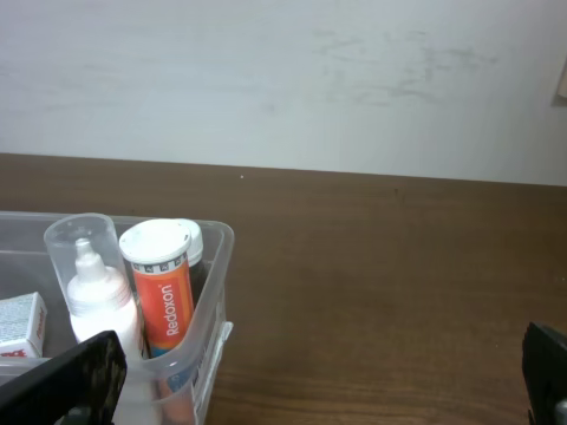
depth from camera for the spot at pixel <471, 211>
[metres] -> 0.511
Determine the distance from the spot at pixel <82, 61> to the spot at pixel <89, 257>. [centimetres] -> 52.1
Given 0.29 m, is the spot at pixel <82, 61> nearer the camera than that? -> no
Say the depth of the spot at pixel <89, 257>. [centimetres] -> 18.6
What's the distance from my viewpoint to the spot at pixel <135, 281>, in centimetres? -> 19.8
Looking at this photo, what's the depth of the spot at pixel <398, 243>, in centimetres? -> 44.3
